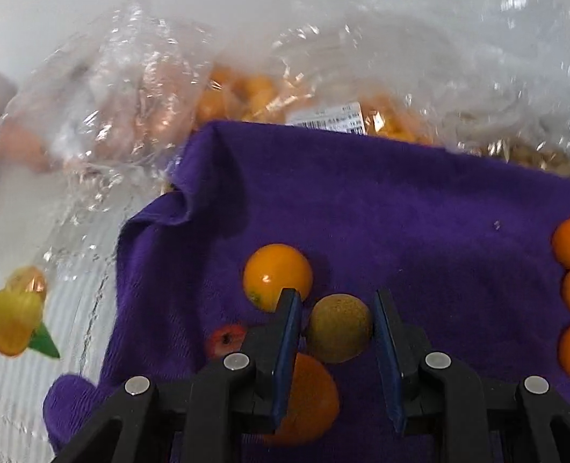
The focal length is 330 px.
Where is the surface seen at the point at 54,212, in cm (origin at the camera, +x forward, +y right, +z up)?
(20.9, -17.9, 1.1)

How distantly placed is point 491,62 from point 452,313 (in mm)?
214

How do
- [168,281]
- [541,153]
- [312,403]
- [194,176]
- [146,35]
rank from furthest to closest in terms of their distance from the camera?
[541,153] → [146,35] → [194,176] → [168,281] → [312,403]

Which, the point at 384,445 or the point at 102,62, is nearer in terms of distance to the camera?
the point at 384,445

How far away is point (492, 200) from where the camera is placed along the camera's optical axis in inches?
8.47

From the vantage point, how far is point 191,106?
213 mm

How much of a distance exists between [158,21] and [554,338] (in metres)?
0.361

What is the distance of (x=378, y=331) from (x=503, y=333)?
11.8 cm

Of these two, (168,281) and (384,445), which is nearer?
(384,445)

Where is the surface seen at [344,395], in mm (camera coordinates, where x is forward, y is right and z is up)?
(141, 25, -78)

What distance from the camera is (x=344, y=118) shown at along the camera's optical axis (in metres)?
0.227

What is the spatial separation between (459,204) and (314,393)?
17.6cm

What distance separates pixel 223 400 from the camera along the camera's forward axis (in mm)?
67

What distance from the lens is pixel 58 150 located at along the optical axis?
0.208m

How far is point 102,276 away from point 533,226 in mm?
308

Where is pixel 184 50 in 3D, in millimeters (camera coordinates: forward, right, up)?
(217, -81, 135)

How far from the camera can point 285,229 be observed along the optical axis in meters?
0.203

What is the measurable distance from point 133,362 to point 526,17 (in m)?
0.341

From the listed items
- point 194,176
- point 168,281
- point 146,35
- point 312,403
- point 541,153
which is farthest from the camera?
point 541,153

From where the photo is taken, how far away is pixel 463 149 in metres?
0.218

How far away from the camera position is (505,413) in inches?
2.20

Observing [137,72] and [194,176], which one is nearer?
[194,176]

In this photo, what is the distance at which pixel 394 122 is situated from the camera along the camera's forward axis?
8.78 inches
